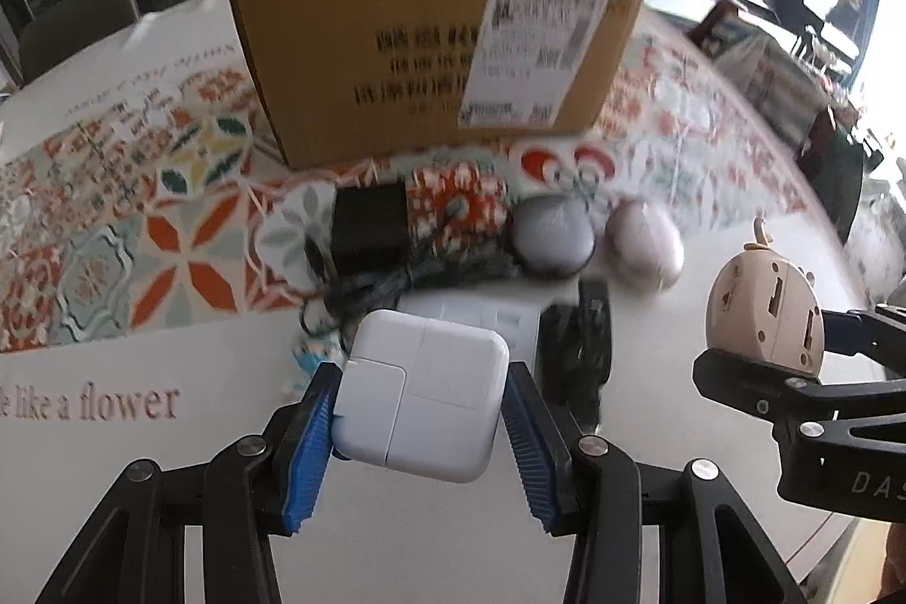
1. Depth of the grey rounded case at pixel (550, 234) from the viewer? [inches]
8.0in
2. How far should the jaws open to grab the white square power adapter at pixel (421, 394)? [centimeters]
4.3cm
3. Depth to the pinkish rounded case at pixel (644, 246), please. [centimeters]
20.1cm
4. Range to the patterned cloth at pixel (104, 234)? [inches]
9.3in
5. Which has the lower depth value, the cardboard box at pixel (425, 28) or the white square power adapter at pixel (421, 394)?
the white square power adapter
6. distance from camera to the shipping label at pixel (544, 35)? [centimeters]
18.8cm
